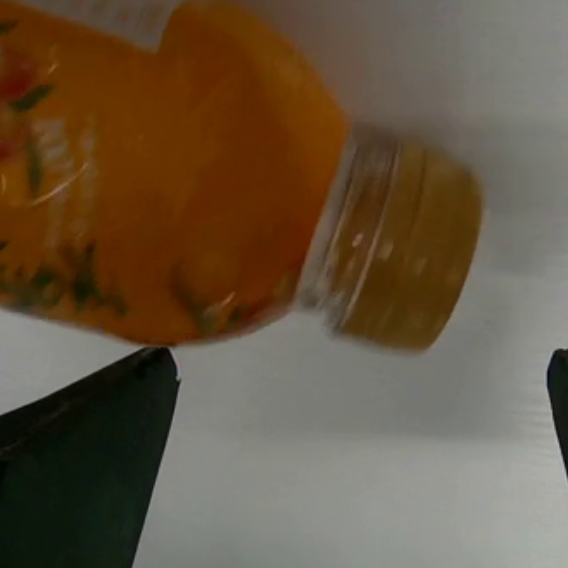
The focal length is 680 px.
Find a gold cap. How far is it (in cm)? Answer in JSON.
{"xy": [411, 239], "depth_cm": 11.0}
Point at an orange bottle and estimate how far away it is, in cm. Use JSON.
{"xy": [71, 138], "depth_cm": 9.9}
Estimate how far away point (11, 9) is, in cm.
9.7
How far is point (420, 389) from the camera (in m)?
0.196
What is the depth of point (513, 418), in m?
0.198
